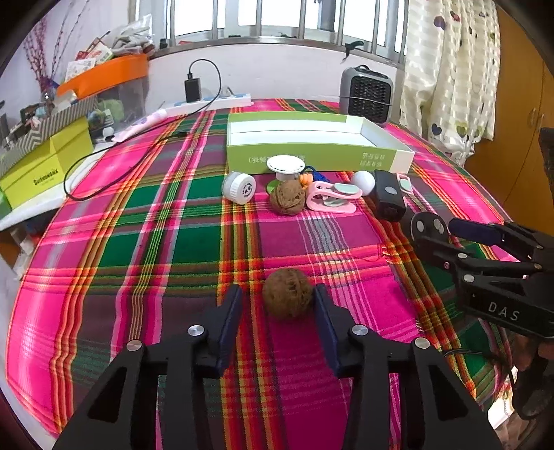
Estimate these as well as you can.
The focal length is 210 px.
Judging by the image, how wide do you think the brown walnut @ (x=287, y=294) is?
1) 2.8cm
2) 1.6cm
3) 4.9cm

1)

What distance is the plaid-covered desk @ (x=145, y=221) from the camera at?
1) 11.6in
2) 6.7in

2)

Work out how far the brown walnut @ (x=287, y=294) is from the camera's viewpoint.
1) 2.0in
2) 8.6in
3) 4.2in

3)

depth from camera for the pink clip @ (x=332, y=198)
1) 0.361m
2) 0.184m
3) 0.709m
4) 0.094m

2)

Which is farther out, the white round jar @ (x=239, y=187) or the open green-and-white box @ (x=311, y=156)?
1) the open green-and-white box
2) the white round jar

1)

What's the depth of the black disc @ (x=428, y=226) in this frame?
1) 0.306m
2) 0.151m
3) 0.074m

2)

